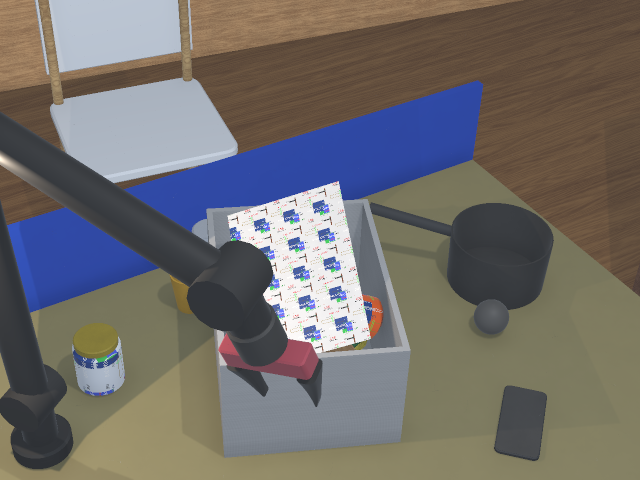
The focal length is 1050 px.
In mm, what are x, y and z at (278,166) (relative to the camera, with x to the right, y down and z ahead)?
(-85, -151, 2162)

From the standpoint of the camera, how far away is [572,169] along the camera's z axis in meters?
3.595

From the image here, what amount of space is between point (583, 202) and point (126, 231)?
2.450 m

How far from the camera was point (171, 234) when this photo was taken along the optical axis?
125.3cm

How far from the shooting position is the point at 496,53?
4212mm

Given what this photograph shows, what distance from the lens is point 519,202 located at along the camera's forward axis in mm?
2333

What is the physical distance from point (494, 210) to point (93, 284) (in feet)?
2.695

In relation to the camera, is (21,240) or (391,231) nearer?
(21,240)

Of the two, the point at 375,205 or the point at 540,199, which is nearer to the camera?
the point at 375,205

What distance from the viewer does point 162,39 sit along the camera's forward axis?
2.989m

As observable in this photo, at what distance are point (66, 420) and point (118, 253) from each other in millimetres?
409

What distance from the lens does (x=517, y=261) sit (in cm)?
216.8

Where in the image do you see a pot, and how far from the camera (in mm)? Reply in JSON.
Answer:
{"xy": [494, 244], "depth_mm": 2198}

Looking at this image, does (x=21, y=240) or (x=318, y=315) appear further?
(x=21, y=240)

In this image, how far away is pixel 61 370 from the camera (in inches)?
74.85

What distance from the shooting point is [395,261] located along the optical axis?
2164 millimetres

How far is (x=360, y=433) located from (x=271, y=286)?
0.289 metres

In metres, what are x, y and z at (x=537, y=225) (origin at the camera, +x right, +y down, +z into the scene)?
(0.438, -0.029, 2.113)

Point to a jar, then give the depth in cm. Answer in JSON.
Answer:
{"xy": [98, 359], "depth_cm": 179.8}
